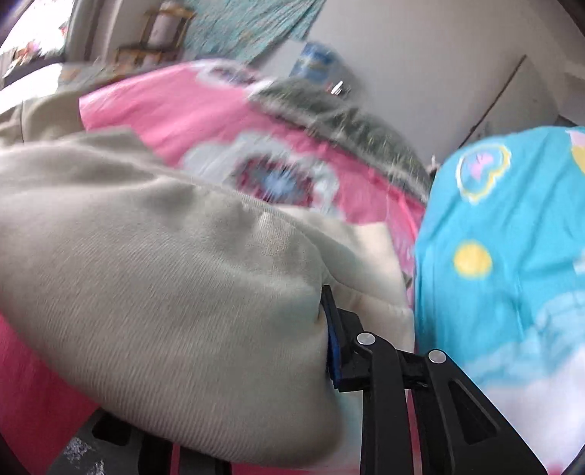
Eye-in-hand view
* **the bed @ (229, 113) depth (from camera) (cm):** 39
* **estimated depth of the point at (345, 173) (cm):** 46
* **the point at (236, 77) distance to camera (cm):** 54
